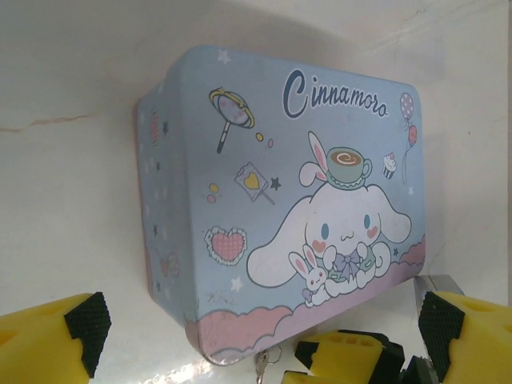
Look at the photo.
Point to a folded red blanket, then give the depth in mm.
I'd need a view that shows the folded red blanket, and this one doesn't.

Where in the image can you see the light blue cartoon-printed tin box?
288,184

